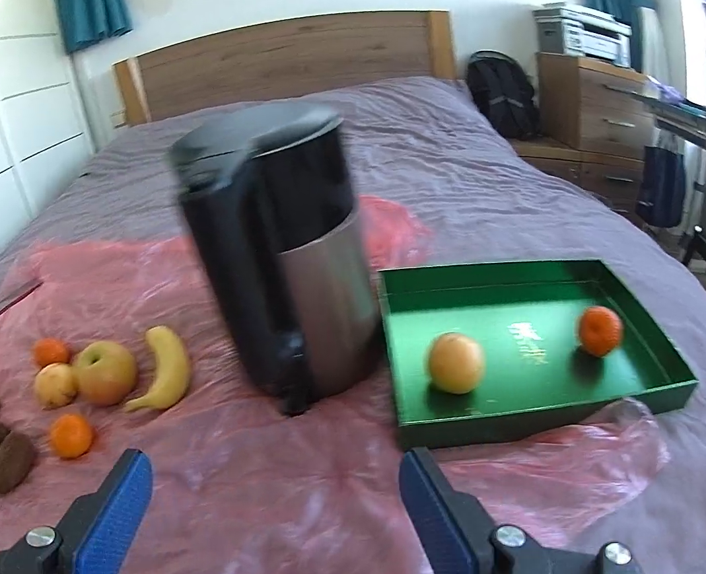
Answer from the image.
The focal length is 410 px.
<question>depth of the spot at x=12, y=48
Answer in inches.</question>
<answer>40.3 inches</answer>
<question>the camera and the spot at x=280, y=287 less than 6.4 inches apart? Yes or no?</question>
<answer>no</answer>
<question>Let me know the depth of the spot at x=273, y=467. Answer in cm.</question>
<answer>27.2 centimetres</answer>
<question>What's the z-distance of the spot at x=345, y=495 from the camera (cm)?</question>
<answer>24.6 centimetres</answer>
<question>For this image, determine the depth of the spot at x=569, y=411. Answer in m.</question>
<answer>0.269 metres</answer>
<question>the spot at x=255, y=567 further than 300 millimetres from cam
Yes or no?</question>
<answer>no</answer>
